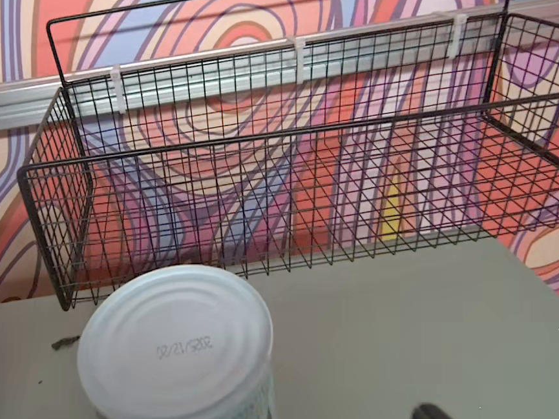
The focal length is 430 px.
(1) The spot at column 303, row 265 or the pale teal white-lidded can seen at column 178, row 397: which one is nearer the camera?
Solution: pale teal white-lidded can seen at column 178, row 397
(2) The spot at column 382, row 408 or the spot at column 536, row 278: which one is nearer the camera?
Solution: spot at column 382, row 408
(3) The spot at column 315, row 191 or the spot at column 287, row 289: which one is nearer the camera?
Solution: spot at column 287, row 289
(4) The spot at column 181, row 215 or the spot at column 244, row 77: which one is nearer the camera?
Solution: spot at column 244, row 77
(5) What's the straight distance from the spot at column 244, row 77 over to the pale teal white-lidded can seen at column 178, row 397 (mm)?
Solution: 259
